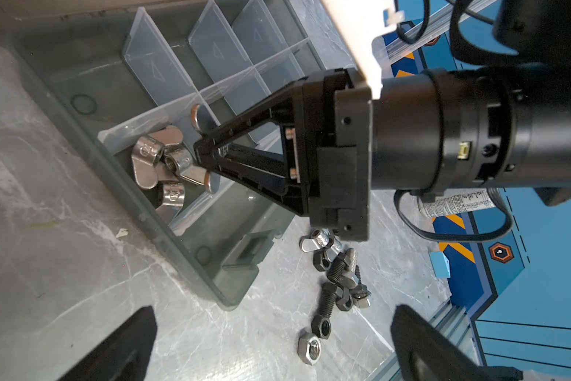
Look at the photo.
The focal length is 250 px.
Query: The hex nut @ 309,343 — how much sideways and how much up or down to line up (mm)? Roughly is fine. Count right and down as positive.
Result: 38, 169
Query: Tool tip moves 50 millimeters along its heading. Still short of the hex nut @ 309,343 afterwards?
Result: Yes.
